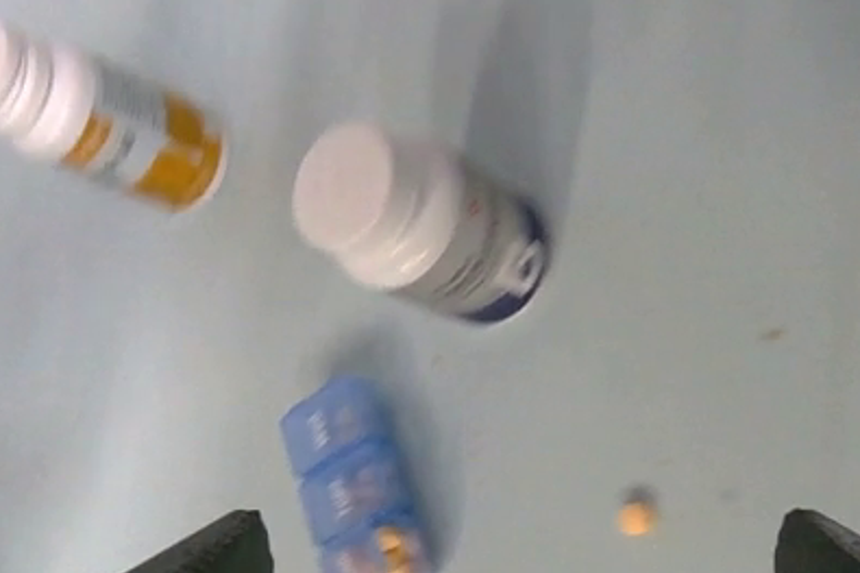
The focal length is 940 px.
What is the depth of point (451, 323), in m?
0.36
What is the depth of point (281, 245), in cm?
40.8
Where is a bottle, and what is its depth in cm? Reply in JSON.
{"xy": [79, 112], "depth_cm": 36.9}
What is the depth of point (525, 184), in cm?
34.5
